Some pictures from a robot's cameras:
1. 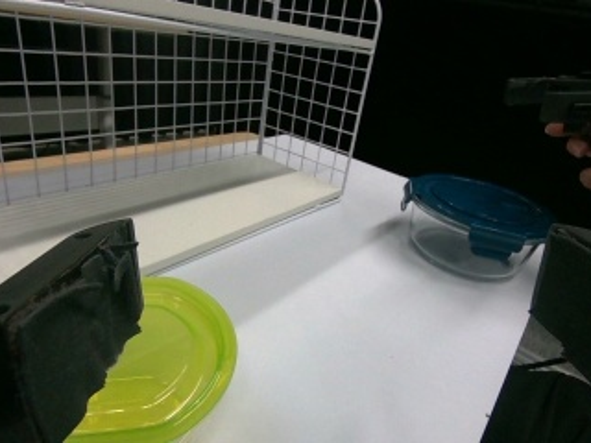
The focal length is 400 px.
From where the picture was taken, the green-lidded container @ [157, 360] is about 7.0 inches away.
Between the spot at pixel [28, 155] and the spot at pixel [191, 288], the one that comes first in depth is the spot at pixel [191, 288].
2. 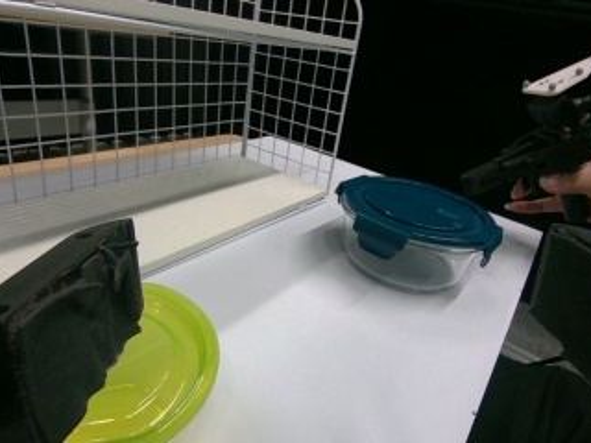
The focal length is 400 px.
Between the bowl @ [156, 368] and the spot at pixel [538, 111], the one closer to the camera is the bowl @ [156, 368].
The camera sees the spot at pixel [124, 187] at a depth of 17.3 inches.
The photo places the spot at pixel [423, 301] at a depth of 14.2 inches.
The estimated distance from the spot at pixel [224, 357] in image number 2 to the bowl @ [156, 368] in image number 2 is 3.7 inches.
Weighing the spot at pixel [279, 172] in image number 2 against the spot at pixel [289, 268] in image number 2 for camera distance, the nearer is the spot at pixel [289, 268] in image number 2.
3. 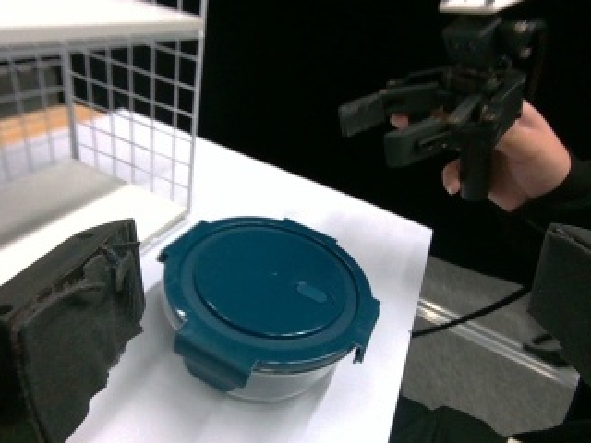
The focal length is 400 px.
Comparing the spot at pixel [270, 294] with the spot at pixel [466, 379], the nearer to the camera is the spot at pixel [270, 294].
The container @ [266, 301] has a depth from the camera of 10.3 inches.
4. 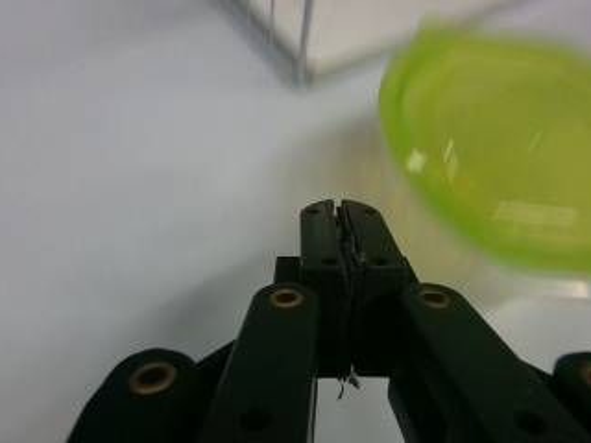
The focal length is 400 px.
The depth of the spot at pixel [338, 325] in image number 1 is 12.2 inches.
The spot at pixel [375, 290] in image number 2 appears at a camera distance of 14.4 inches.
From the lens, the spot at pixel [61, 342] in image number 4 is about 5.4 inches away.
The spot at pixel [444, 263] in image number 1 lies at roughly 16.7 inches from the camera.
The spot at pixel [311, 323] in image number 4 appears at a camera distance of 2.6 inches.
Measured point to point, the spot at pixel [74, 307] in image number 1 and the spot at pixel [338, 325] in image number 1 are 10.3 inches apart.
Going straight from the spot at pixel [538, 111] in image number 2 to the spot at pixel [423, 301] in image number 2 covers 9.5 inches.
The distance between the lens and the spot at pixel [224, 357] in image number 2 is 10.4 inches.
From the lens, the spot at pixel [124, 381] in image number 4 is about 2.2 inches away.
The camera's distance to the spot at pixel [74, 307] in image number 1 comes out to 2.7 inches.
